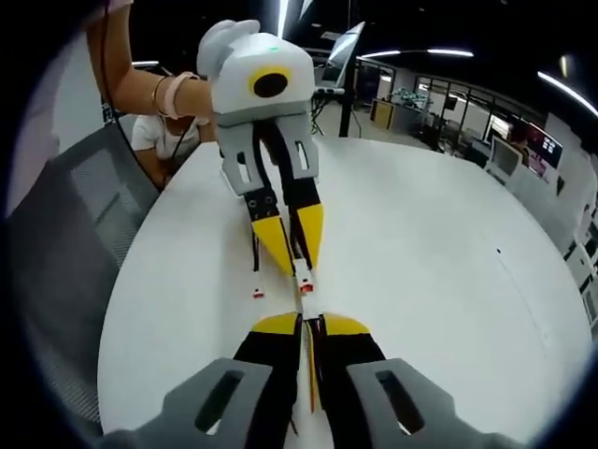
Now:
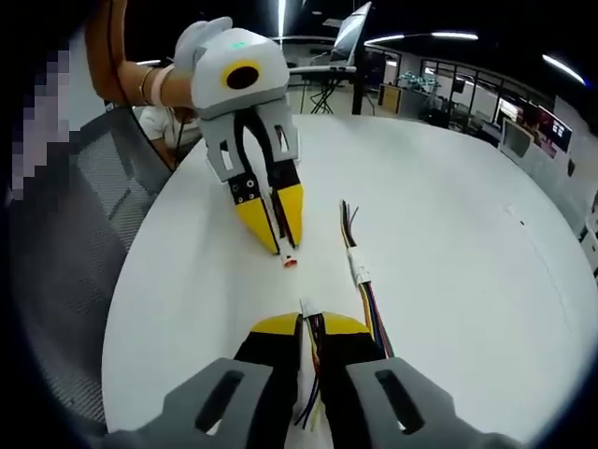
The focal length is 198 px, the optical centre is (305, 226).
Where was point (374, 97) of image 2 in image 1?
[366, 112]
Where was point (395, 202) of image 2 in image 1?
[364, 237]
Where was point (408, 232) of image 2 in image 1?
[372, 268]
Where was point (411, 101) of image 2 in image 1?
[403, 117]
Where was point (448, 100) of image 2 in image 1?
[440, 117]
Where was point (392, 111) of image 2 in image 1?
[384, 127]
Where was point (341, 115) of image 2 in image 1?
[330, 137]
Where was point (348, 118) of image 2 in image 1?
[337, 140]
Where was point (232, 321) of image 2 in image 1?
[208, 341]
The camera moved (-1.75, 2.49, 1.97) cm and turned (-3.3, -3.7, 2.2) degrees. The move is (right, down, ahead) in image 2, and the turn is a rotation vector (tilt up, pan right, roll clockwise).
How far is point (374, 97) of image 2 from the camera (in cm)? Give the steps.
Same point in image 1: (366, 112)
Lens distortion: too large to triangulate
Depth by eye: about 405.0 cm
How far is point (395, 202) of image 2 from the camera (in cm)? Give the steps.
Same point in image 1: (364, 237)
Lens distortion: too large to triangulate
Depth by eye: about 21.4 cm
